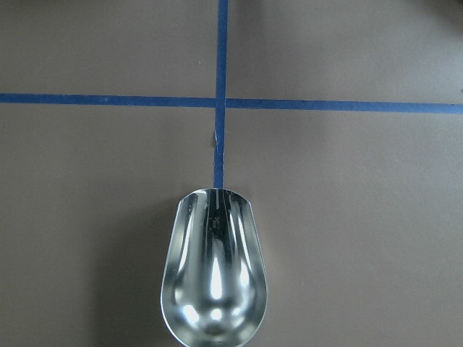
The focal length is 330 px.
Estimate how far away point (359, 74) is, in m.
0.350
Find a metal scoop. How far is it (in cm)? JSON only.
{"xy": [214, 285], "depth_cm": 31.7}
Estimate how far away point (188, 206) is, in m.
0.328
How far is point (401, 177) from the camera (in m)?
0.349
